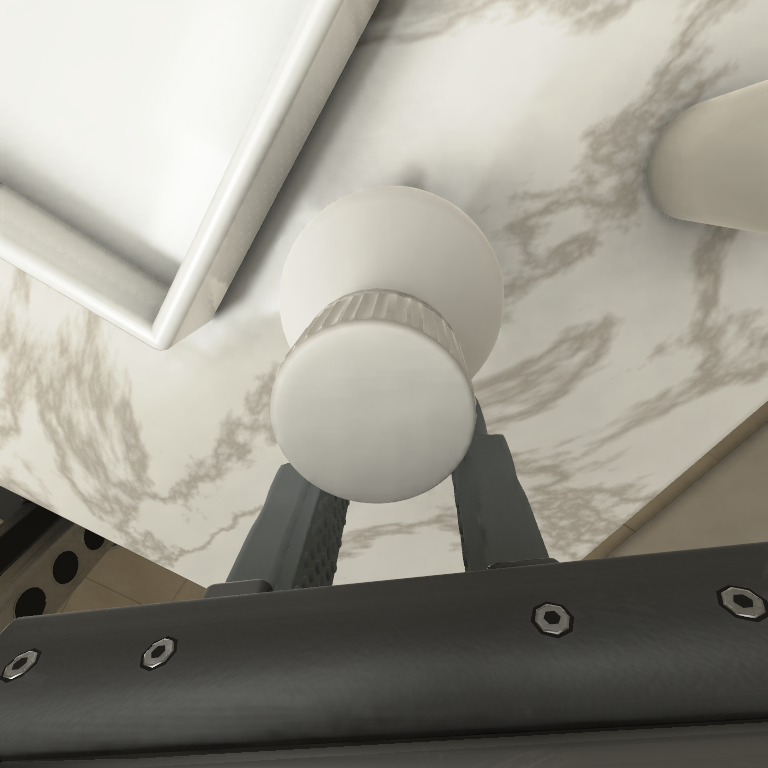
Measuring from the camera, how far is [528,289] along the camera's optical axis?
25.7cm

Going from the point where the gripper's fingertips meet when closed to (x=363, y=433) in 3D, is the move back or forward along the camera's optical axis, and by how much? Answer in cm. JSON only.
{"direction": "back", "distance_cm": 8.2}

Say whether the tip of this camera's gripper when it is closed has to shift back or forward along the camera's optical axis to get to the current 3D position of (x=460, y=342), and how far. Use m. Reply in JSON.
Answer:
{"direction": "back", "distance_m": 0.048}

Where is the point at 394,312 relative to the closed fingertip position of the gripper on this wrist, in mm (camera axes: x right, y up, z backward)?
(-3, 25, 85)

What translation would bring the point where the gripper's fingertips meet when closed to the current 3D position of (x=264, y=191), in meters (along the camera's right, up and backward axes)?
(-0.061, 0.105, -0.062)

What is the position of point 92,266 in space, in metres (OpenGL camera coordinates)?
(-0.145, 0.058, -0.226)

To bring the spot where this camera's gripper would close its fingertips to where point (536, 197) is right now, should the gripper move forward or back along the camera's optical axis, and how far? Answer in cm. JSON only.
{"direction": "forward", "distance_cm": 8.6}

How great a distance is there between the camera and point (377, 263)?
0.324 ft

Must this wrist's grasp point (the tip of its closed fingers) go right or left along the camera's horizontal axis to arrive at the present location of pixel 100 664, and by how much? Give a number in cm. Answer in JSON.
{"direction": "left", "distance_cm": 4.2}

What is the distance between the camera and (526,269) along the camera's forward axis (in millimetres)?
252

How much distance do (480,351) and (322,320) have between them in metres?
0.059

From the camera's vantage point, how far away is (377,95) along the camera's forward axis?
0.732ft

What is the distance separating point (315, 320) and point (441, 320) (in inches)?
0.86

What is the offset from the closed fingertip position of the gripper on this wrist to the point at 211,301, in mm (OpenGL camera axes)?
(-97, 59, -91)

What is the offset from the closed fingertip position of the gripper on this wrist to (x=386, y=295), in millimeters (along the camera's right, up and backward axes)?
(-4, 30, 74)

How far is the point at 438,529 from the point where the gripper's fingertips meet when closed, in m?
0.201

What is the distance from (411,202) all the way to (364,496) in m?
0.075

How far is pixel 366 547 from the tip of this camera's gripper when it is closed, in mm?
216

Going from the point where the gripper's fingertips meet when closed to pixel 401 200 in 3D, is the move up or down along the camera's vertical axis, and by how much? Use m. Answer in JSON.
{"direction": "up", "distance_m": 0.061}

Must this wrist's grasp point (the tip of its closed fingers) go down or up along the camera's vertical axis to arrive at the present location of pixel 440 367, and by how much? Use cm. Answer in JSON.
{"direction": "up", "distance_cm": 1.7}
